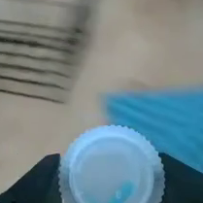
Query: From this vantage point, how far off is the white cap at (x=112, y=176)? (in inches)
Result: 3.6 inches
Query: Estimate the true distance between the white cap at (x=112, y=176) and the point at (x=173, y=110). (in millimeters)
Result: 257 millimeters
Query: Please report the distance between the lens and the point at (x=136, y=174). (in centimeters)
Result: 9.2 centimeters
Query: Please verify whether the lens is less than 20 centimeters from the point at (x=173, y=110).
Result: No
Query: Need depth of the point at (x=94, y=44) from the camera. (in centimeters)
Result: 50.1 centimeters
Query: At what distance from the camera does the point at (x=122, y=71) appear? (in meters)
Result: 0.461 meters
